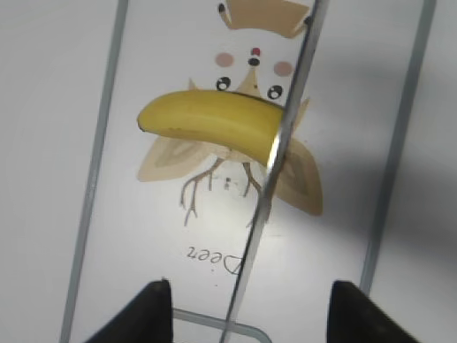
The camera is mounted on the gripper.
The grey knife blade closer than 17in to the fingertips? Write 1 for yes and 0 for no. 1
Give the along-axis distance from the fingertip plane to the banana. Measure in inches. 7.0in.
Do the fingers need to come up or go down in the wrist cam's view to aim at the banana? Up.
